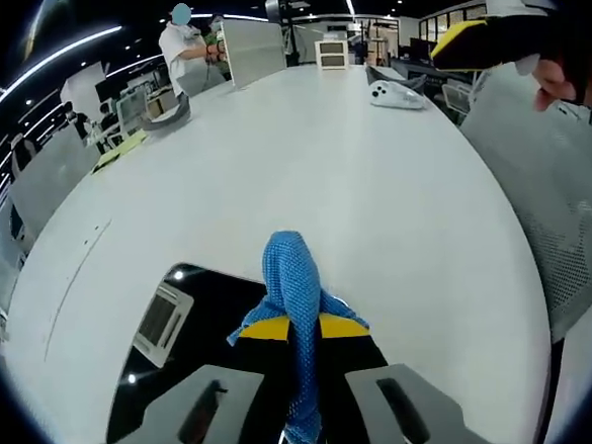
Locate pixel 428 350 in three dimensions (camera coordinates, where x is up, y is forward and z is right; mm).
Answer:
(-86, 103, 88)

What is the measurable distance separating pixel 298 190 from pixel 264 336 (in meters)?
0.171

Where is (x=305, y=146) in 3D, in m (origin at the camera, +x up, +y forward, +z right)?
(0.112, 0.303, 0.013)

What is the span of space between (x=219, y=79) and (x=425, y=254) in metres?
1.709

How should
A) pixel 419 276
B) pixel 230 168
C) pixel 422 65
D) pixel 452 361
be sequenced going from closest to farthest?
pixel 452 361 < pixel 419 276 < pixel 230 168 < pixel 422 65

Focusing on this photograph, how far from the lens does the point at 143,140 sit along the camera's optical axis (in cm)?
55.5

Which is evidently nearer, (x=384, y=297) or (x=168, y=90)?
(x=384, y=297)

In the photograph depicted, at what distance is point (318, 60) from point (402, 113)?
0.918 meters

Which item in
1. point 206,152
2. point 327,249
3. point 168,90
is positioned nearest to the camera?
point 327,249

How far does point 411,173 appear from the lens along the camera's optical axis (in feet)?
0.758

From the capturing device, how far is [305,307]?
0.101 m

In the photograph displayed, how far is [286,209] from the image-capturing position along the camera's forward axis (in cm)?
21.3

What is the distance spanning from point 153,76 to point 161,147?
18.915 feet

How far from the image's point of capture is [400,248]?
6.44 inches

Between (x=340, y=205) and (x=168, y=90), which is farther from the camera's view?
(x=168, y=90)

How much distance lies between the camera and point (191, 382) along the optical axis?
0.158ft

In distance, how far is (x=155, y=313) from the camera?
14.1 centimetres

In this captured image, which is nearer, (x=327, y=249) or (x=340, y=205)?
(x=327, y=249)

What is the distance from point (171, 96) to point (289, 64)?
3512 mm

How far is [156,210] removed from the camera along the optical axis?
0.816ft

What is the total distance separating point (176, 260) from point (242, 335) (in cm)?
13.9

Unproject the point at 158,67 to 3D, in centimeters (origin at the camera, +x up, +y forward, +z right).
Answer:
(402.9, 357.9, -360.0)

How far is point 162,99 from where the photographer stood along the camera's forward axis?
11.231 feet
